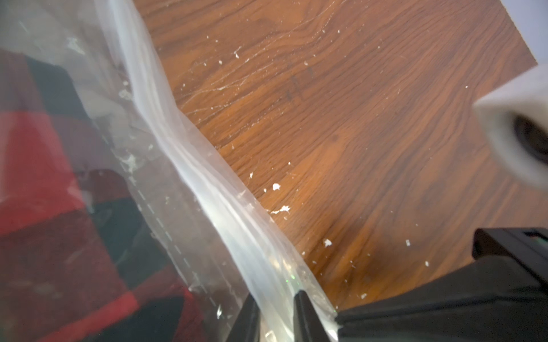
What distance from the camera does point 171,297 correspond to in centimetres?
9.8

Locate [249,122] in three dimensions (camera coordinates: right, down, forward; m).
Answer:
(-0.016, -0.036, 0.130)

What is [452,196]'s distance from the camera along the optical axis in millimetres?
172

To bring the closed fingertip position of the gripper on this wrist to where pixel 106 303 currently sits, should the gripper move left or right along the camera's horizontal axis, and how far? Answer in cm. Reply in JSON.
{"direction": "left", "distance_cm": 7.9}

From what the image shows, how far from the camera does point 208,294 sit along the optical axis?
10.3cm

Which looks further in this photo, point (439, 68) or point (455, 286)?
point (439, 68)

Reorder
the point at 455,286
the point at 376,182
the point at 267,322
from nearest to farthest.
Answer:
1. the point at 455,286
2. the point at 267,322
3. the point at 376,182

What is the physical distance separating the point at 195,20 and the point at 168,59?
0.033m

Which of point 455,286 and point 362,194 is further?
point 362,194

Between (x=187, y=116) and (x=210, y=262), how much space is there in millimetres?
83

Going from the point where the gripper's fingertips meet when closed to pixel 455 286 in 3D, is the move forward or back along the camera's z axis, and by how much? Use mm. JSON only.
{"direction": "back", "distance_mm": 18}

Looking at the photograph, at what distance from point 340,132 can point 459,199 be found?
0.425ft

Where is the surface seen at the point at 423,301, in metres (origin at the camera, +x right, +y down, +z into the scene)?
(0.060, 0.046, 0.077)

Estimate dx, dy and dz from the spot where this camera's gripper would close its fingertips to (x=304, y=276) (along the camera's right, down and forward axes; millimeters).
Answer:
(20, 8, 29)

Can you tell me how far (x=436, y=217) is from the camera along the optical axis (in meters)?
0.165

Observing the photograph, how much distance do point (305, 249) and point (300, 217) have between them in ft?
0.068

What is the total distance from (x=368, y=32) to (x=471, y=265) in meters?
0.179

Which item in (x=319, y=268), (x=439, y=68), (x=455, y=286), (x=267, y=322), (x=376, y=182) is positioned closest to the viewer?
(x=455, y=286)

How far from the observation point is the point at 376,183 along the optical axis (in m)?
0.152

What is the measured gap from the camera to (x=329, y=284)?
0.133 metres

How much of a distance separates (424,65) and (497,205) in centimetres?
14.5

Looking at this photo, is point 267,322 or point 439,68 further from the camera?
point 439,68

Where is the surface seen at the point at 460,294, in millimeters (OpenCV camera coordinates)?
(72, 41, 73)

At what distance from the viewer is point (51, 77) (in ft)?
0.299

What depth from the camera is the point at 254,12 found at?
141 millimetres

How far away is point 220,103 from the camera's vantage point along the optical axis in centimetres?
12.6

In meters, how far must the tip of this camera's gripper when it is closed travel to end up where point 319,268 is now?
0.048
